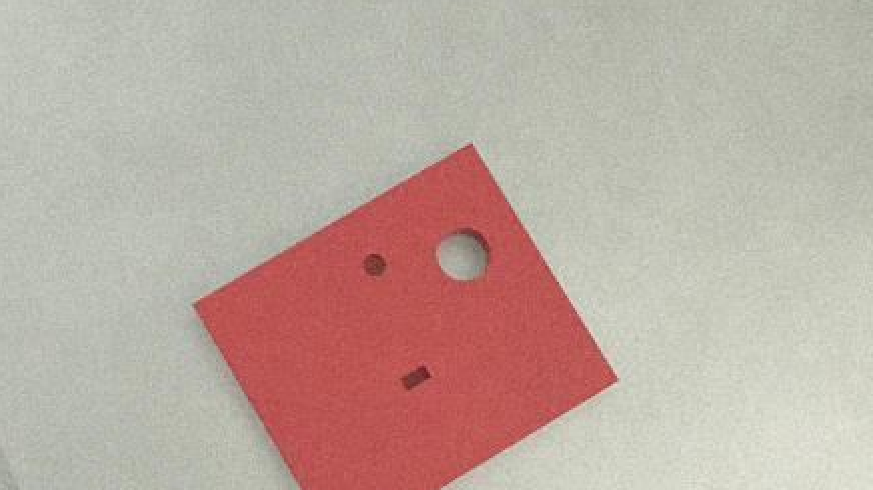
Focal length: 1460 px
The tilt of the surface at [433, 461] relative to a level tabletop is 0 degrees.
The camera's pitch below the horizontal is 78 degrees.
